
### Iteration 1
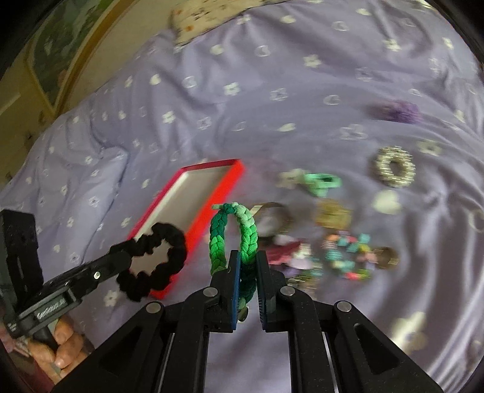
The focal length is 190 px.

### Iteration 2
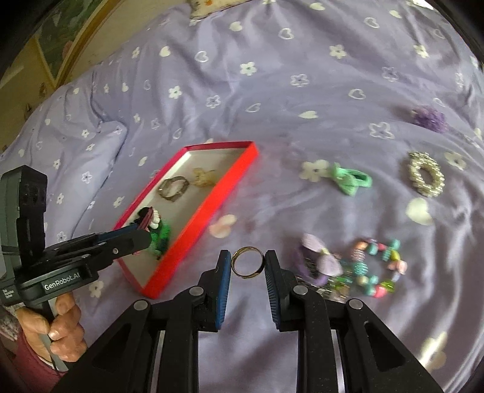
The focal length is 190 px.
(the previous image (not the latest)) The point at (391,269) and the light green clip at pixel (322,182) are 138 mm apart.
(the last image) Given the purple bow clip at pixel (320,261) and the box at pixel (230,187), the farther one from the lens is the box.
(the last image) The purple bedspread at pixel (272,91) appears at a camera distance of 398 mm.
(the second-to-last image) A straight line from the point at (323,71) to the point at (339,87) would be 68 mm long.
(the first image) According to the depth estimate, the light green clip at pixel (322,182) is 224 mm from the camera.
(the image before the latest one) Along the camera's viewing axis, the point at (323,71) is 360 mm out.
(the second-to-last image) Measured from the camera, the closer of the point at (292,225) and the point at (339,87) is the point at (292,225).
